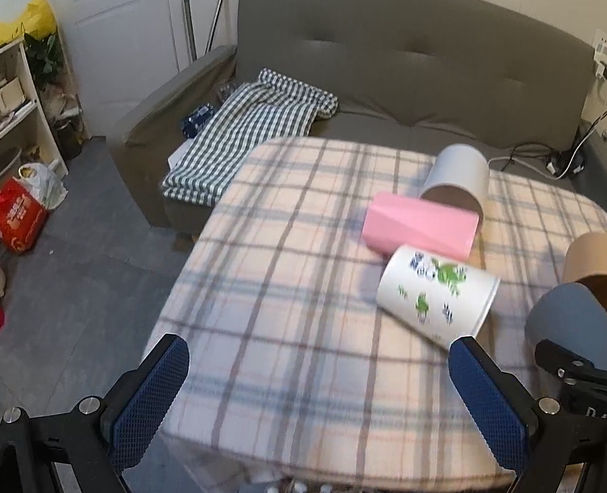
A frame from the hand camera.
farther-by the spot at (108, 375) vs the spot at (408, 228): 44.7 cm
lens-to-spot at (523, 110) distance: 74.4 cm
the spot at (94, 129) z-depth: 153.7 cm
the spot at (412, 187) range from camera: 36.9 cm
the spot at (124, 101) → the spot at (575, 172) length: 197.5 cm
